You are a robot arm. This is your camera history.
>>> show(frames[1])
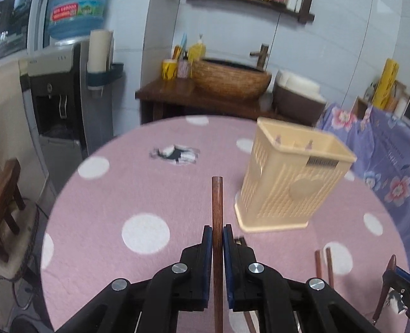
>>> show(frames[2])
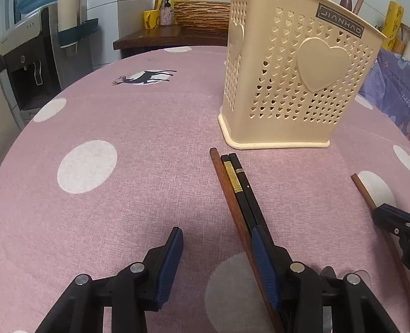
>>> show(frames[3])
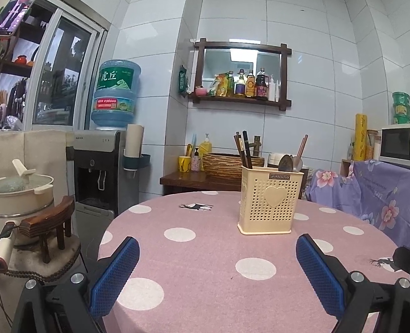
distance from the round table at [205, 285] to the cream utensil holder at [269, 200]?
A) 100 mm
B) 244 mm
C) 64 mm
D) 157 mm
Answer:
B
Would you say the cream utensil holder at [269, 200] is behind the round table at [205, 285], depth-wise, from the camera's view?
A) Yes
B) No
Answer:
A
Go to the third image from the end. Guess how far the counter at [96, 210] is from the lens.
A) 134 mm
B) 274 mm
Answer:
B
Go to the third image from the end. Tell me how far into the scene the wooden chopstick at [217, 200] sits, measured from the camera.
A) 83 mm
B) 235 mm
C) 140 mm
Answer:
C
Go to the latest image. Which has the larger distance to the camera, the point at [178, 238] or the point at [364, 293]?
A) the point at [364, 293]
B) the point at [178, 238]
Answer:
B
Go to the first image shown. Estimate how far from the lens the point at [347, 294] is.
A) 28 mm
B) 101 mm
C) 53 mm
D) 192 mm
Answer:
D
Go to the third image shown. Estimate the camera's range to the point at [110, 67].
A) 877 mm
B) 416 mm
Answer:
A
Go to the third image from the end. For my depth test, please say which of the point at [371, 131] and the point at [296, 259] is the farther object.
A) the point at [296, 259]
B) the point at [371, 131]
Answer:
B
